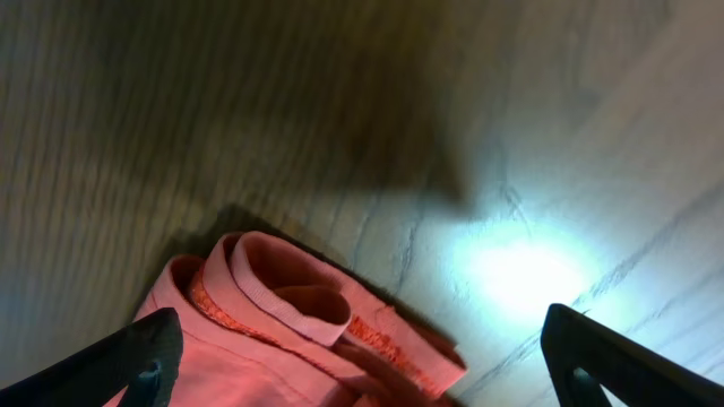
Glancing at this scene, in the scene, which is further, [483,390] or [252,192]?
[483,390]

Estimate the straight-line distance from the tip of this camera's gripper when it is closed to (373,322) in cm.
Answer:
4.2

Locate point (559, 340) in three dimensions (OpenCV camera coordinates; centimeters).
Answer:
(4.7, 3.3, 8.6)

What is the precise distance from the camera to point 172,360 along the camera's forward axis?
0.094 m

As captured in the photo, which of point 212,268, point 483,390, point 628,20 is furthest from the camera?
point 483,390

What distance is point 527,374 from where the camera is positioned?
14.3cm

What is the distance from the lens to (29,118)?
118 millimetres

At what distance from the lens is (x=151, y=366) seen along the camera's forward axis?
0.085 metres

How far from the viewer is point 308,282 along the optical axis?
130mm

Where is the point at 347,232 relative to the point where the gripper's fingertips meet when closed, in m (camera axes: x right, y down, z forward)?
(-0.004, -0.024, 0.031)

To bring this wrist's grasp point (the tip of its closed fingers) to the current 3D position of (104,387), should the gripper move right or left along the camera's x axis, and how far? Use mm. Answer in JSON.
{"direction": "left", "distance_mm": 50}

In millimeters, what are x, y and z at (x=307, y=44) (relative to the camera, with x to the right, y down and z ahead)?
(-15, -46, 106)

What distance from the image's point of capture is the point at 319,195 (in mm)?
122

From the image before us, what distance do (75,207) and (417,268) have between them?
123mm

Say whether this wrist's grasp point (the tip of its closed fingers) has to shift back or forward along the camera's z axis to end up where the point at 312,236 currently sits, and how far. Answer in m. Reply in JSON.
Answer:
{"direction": "forward", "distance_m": 0.033}

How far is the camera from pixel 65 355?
153 mm

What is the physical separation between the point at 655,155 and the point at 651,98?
0.058 ft

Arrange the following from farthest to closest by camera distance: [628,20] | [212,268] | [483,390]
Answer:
[483,390], [212,268], [628,20]

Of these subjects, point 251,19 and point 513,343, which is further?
point 513,343

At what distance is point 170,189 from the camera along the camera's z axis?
0.124 m

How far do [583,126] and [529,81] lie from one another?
22mm

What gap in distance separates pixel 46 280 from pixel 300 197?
0.107 metres

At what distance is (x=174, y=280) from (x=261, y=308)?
33 millimetres

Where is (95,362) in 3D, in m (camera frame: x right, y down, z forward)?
(-0.050, 0.031, 0.069)

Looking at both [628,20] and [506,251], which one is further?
[506,251]

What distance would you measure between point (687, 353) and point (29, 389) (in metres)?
0.194

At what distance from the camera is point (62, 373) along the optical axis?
0.064 metres
